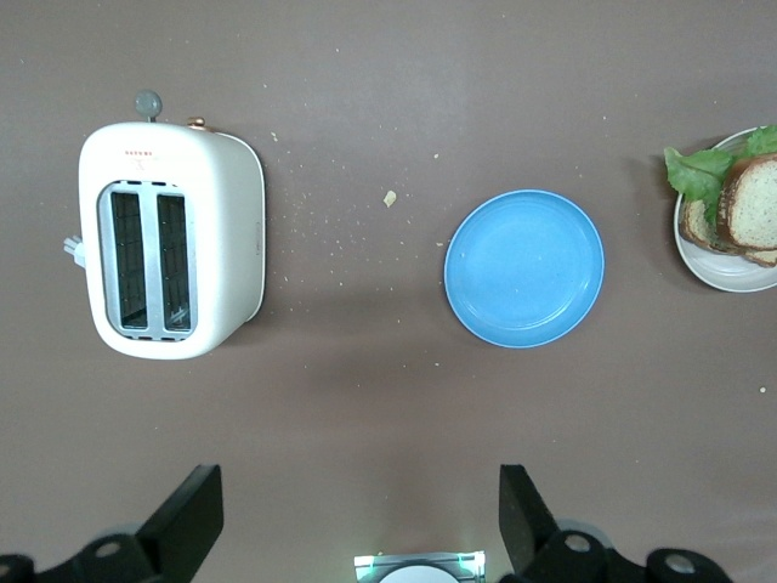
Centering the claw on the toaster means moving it 20.3cm left and 8.3cm up.
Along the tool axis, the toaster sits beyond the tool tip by 28.8cm.
